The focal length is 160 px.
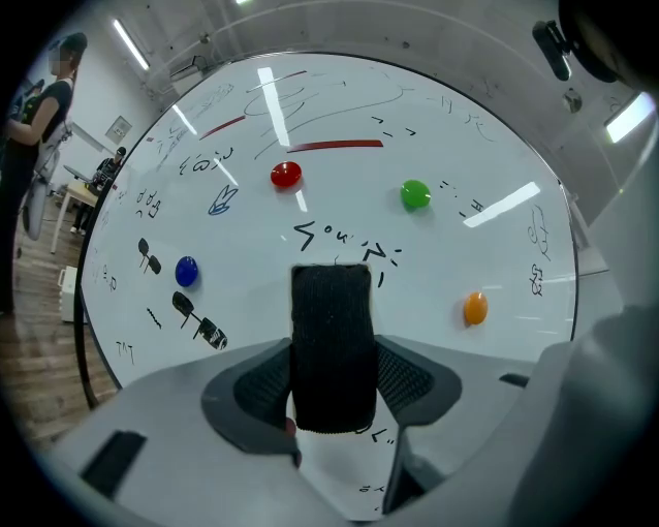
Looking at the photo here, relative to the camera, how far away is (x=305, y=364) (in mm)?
79

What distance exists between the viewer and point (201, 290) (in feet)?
0.408

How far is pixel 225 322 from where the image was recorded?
119 millimetres

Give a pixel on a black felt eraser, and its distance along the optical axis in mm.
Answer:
[331, 346], 80 mm

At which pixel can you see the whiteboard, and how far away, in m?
(442,257), 0.124 m

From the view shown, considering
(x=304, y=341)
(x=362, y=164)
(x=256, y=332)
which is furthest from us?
(x=362, y=164)

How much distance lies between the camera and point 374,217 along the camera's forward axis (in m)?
0.132

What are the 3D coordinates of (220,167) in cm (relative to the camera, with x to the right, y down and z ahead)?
(-13.2, -11.5, 14.8)

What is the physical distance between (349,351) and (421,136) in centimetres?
25.0

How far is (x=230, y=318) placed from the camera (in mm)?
120

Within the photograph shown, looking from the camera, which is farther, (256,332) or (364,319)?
(256,332)

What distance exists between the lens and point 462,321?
0.372ft

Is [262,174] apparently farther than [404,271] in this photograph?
Yes

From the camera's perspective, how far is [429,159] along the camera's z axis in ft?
0.471

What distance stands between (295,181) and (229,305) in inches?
5.06

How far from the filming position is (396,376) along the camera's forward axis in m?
0.064

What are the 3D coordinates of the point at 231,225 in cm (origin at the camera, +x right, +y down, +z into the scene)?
(-9.4, -3.6, 13.4)

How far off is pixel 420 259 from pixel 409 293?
32 mm

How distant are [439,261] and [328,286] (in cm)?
10.6
